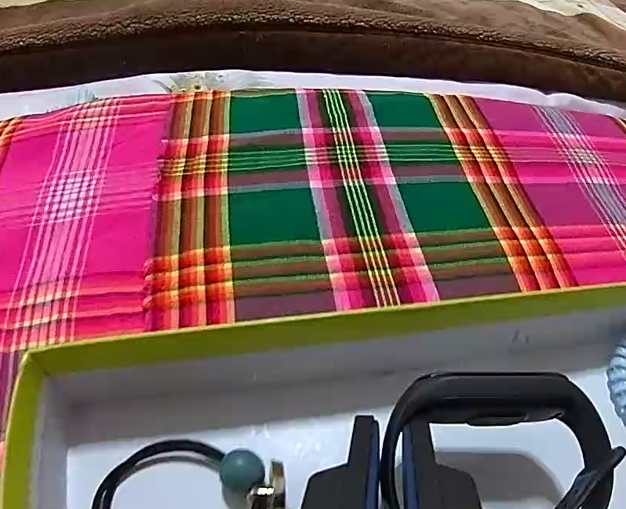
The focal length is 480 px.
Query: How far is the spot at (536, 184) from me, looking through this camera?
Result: 230 mm
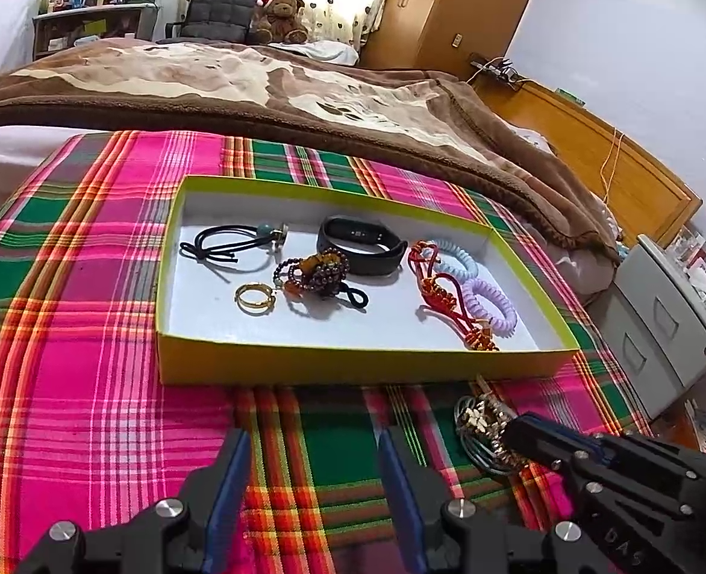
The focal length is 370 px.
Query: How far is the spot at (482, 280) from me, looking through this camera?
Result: 301 mm
